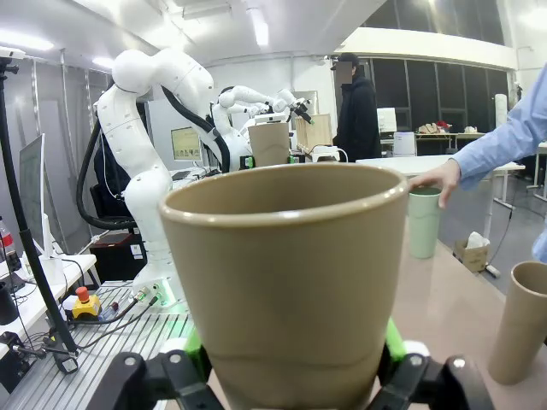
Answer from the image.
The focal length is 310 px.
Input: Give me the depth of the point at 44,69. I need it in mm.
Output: About 2793 mm
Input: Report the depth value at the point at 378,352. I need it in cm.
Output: About 8.5 cm
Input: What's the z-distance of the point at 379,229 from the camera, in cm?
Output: About 6.3 cm
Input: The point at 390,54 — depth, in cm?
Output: About 511.3 cm
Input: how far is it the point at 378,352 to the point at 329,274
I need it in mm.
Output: About 43 mm
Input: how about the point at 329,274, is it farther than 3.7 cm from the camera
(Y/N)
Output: Y
